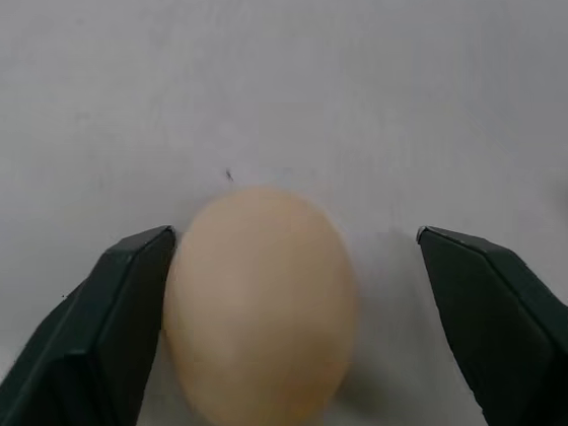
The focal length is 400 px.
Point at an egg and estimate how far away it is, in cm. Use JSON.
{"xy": [260, 299], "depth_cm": 7.4}
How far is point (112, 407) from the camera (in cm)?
6.3
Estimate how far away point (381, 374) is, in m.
0.09
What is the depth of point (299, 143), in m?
0.12
